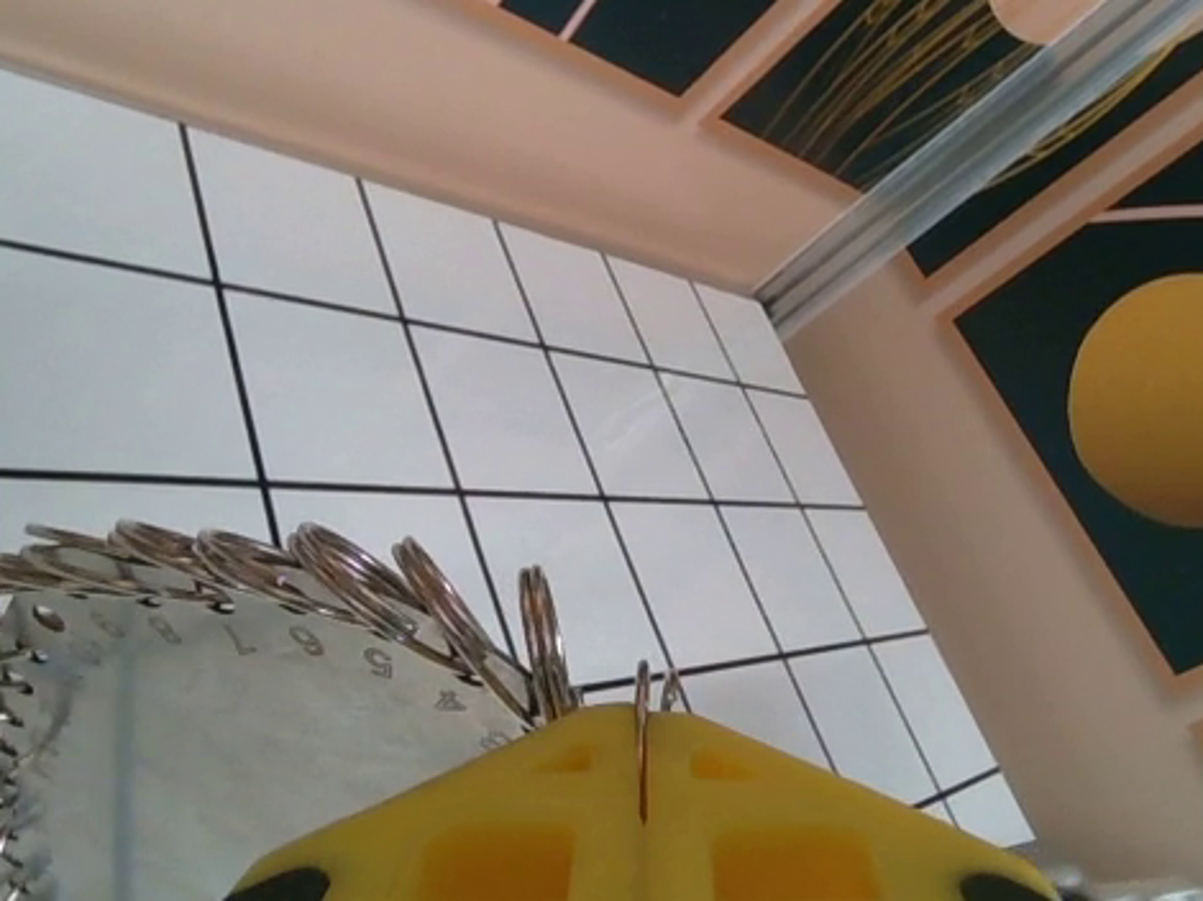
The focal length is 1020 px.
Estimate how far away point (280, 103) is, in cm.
52.5
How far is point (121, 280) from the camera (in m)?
0.406
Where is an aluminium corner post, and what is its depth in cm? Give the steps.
Pixel: (1037, 80)
Edges: (1083, 19), (1130, 76)
Size in pixels = sqrt((1130 - 1083)^2 + (76 - 19)^2) = 74 px
Physical size: about 5.5 cm
Distance from the camera = focal length * physical size / size in pixels = 1020 * 5.5 / 74 = 75.8 cm
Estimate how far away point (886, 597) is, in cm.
70.8
